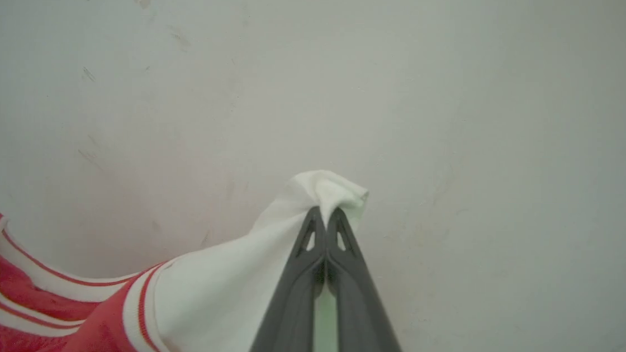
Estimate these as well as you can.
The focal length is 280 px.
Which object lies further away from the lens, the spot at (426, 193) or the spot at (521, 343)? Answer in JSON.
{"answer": "spot at (521, 343)"}
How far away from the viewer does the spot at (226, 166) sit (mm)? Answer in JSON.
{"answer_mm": 300}
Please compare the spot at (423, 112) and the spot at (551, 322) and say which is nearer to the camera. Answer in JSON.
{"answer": "spot at (423, 112)"}
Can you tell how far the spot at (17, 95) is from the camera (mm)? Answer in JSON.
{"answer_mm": 296}
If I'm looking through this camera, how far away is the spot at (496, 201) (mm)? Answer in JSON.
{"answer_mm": 283}
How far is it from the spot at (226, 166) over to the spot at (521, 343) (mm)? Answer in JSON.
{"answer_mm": 444}
